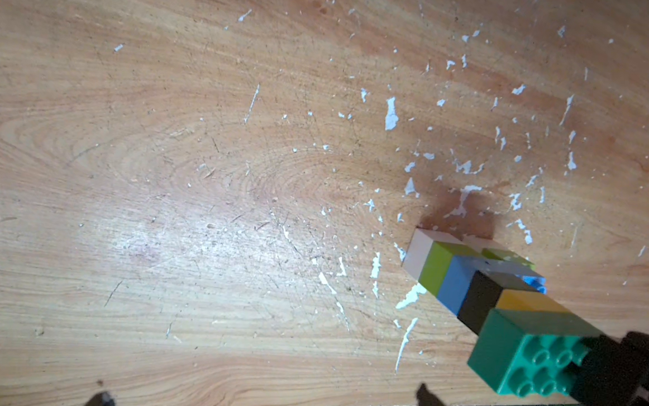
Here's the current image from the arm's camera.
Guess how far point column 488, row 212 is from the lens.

That's 32.1 cm.

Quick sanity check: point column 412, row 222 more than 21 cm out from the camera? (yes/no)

Yes

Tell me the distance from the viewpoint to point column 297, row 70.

Point column 297, row 70 sits about 21.6 cm away.

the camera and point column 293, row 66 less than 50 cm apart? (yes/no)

Yes

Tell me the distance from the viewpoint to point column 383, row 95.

Around 24.5 cm.

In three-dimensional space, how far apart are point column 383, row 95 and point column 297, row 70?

The distance is about 5.9 cm.

